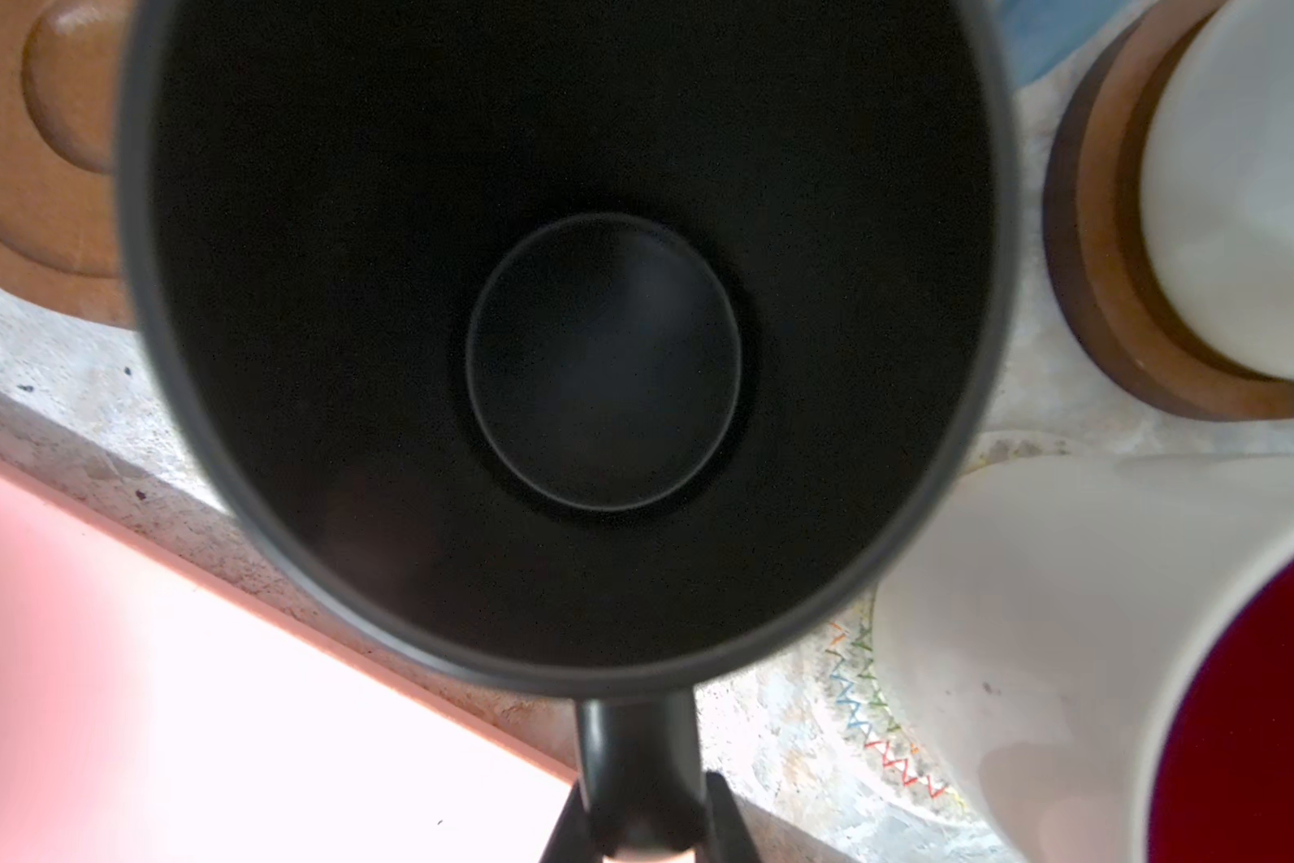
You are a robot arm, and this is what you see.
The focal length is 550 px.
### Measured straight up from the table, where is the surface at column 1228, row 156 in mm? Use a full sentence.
The surface at column 1228, row 156 is 37 millimeters above the table.

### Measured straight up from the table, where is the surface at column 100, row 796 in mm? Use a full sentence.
The surface at column 100, row 796 is 0 millimeters above the table.

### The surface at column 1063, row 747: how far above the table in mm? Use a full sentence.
The surface at column 1063, row 747 is 77 millimeters above the table.

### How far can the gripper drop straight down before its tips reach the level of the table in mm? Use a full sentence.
The tool tip's height over the table is 63 millimeters.

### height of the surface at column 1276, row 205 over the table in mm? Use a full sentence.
The surface at column 1276, row 205 is 43 millimeters above the table.

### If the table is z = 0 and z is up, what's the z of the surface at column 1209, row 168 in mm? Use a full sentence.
The surface at column 1209, row 168 is 34 millimeters above the table.

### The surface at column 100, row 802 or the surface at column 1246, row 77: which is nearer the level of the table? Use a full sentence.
The one that's lower is the surface at column 100, row 802.

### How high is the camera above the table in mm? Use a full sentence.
The camera is 153 millimeters above the table.

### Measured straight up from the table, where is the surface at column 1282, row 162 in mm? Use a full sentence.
Measured up from the table, the surface at column 1282, row 162 is at 45 millimeters.

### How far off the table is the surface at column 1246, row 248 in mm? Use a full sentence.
The surface at column 1246, row 248 is 37 millimeters above the table.

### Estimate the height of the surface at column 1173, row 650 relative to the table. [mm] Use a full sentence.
Relative to the table, the height of the surface at column 1173, row 650 is 87 millimeters.

